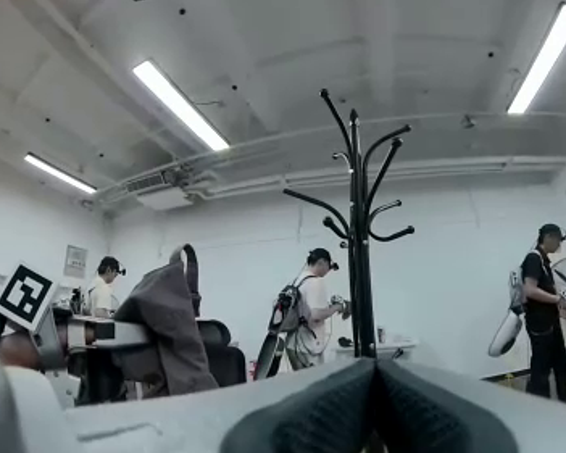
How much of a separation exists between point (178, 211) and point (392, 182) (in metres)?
3.792

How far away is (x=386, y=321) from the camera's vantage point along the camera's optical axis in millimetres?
2691

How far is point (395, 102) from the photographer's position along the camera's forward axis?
9.908 ft

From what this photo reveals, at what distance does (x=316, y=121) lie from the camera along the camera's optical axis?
351.2cm

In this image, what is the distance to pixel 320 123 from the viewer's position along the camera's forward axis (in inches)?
138.55

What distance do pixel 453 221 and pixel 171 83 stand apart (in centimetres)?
352.1

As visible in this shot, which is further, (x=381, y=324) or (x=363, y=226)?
(x=381, y=324)

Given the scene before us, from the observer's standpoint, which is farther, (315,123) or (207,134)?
(315,123)

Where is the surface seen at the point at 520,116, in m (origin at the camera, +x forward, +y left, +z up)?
(2.077, -3.021, 1.618)

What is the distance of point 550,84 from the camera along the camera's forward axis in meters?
1.546

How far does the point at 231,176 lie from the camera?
12.871ft

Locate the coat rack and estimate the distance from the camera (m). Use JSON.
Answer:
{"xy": [362, 249], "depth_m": 0.555}

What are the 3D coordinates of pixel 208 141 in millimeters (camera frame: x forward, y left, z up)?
(2715, 831, 908)

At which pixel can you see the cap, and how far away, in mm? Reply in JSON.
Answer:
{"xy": [168, 320], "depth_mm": 269}

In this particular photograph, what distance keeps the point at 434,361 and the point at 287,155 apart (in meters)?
3.605

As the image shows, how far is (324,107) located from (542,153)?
3327mm

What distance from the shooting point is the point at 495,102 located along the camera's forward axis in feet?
7.920

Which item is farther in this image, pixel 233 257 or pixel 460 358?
pixel 233 257

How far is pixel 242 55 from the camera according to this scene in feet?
8.698
